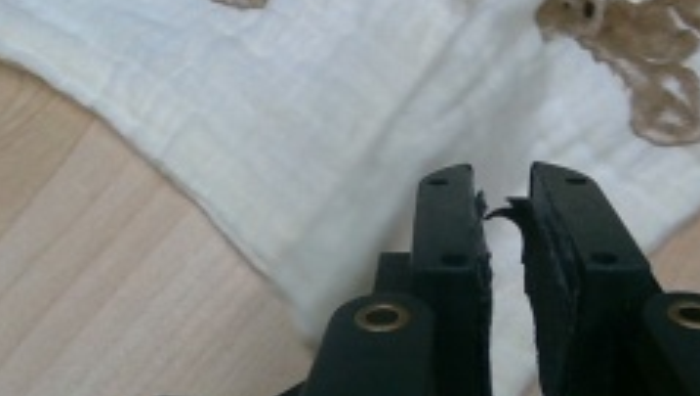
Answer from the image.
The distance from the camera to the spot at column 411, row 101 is 18 cm.
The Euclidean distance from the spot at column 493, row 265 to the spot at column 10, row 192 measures 13 cm.
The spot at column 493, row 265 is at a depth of 16 cm.
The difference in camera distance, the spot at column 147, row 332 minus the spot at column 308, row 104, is -3 cm.
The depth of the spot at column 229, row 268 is 17 cm.
